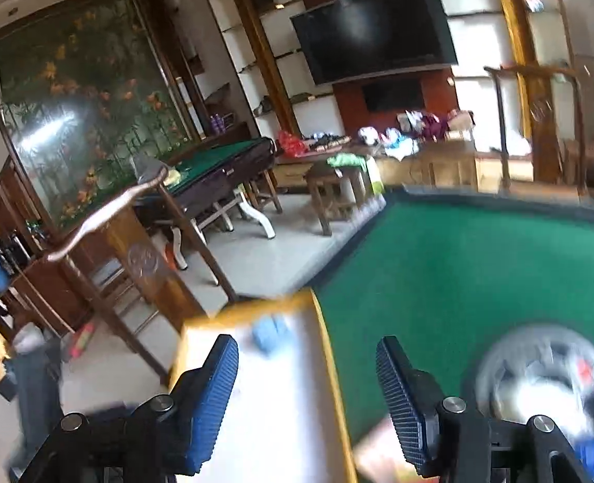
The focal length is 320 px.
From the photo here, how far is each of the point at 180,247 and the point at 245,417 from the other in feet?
7.345

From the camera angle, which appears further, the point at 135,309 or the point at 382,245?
the point at 135,309

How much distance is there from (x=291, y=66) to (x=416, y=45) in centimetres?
119.4

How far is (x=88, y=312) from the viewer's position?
2260mm

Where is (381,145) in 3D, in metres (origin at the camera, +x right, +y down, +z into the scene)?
(0.648, -0.753, 2.345)

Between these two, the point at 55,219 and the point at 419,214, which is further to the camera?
the point at 55,219

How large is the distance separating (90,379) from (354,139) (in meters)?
2.715

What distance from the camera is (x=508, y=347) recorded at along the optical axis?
0.351 metres

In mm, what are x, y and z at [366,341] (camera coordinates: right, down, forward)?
(103, 149, 454)

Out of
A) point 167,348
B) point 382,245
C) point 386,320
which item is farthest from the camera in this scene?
point 167,348

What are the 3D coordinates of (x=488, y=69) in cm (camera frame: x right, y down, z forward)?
(76.1, -71.4, 98.9)

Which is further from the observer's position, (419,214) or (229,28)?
(229,28)

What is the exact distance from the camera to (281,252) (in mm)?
2182

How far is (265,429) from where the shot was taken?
1.225 feet

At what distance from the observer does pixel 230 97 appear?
10.431 ft

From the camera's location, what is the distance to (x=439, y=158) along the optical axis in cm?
184.4

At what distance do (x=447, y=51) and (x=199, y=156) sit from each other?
6.402ft

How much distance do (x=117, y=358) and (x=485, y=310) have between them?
82.96 inches

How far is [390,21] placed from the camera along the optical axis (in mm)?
1794

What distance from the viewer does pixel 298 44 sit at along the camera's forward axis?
2418mm

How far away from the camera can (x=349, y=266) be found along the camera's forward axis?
61.7 centimetres

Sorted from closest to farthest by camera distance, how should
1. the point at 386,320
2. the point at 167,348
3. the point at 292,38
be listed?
1. the point at 386,320
2. the point at 167,348
3. the point at 292,38
